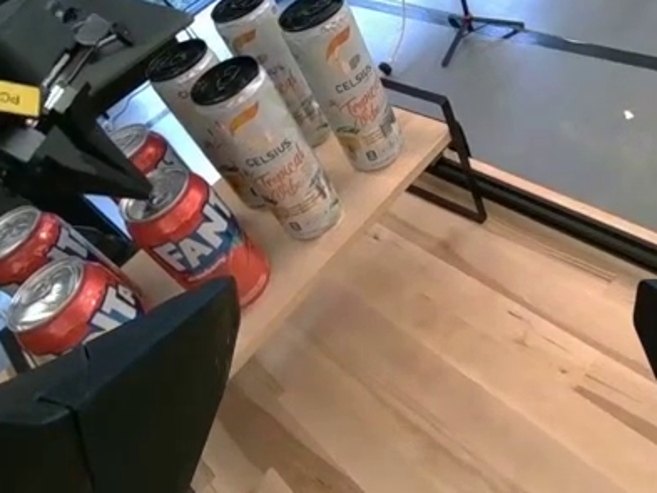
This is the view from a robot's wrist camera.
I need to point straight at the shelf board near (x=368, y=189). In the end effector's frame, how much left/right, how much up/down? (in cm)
The alignment correction needed for the shelf board near (x=368, y=189) in the gripper frame is 3.9 cm to the left and 10.4 cm down.
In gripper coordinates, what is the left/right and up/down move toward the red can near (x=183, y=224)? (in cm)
The in-plane displacement from the gripper axis to the red can near (x=183, y=224) amounts to 15.9 cm to the left and 8.6 cm down.
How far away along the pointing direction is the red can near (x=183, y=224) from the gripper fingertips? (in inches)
It's 9.7 in.
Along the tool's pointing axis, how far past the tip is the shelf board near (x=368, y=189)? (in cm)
It's 37.3 cm.
